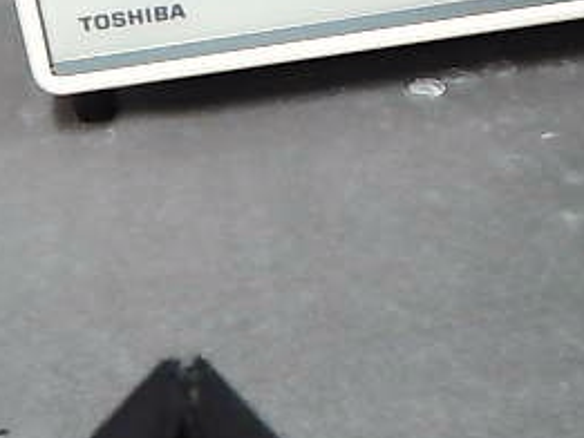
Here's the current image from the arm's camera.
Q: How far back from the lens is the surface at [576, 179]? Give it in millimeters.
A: About 369 mm from the camera.
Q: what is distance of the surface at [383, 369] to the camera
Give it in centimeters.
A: I'd estimate 29.6 cm.
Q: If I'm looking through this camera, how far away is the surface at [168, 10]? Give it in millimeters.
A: Its depth is about 386 mm.
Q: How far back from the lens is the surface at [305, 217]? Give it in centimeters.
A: 36.0 cm or so.
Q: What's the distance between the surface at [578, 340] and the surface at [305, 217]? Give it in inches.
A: Approximately 4.0 in.
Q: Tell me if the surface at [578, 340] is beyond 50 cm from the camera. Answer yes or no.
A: No.
